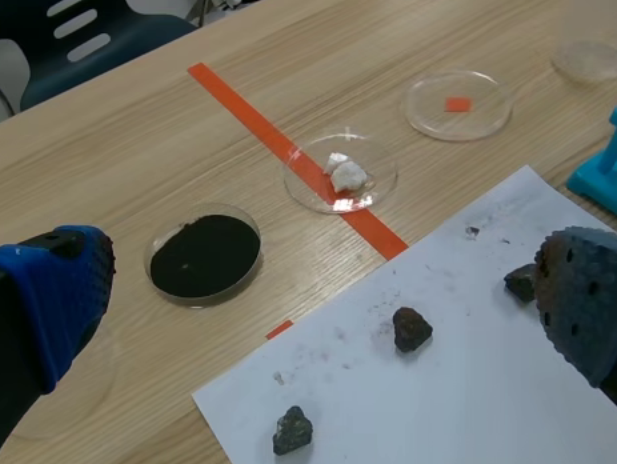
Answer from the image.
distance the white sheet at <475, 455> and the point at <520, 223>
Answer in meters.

0.171

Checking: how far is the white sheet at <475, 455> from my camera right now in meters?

0.287

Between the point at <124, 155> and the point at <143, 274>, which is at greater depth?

point at <124, 155>

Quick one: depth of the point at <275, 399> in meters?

0.316

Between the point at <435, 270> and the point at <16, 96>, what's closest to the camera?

point at <435, 270>

